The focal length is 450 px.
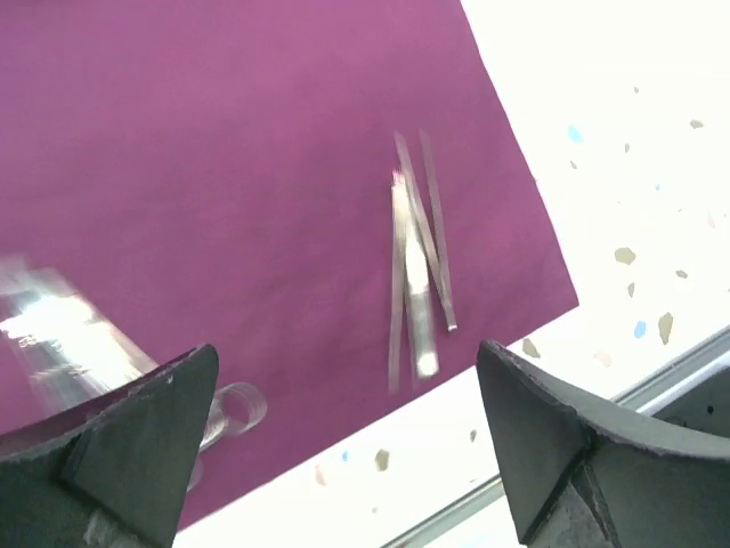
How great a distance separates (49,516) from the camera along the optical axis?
0.226 ft

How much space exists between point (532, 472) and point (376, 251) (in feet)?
0.62

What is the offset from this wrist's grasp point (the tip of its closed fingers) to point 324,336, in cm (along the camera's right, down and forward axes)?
(-2.0, 1.0, 11.8)

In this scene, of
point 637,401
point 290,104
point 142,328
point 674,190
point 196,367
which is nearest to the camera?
point 196,367

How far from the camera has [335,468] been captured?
0.27m

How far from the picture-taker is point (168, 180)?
0.806 ft

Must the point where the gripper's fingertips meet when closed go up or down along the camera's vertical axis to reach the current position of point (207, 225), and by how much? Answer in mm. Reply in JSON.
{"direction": "up", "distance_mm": 54}

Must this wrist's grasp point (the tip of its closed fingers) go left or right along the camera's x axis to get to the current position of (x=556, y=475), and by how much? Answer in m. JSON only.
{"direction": "right", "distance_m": 0.046}

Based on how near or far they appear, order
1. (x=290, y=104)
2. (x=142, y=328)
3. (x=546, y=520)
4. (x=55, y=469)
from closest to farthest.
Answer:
(x=55, y=469)
(x=546, y=520)
(x=142, y=328)
(x=290, y=104)

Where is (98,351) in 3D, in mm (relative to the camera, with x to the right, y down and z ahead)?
(-144, 38, 231)

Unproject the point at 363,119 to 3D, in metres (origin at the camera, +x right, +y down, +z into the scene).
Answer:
(-0.006, -0.100, 0.279)

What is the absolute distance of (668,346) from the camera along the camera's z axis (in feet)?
1.12

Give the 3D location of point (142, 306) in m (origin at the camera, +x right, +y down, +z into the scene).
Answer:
(-0.125, 0.016, 0.239)

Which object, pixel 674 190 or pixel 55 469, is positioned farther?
pixel 674 190

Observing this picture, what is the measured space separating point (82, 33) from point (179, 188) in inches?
3.74

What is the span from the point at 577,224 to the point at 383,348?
0.567 ft

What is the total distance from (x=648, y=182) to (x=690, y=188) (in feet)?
0.14

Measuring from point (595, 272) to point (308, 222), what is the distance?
0.21 metres

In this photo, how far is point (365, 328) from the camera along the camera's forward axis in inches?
10.74

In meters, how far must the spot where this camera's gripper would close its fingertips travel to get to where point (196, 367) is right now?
0.05

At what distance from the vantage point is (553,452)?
9.1 centimetres

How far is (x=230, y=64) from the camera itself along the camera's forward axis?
257 mm

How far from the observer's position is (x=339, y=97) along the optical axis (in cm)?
27.5

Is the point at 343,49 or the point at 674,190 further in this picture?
the point at 674,190

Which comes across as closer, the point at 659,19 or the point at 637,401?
the point at 637,401

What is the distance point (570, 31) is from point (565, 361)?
9.68 inches

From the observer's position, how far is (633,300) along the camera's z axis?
335mm
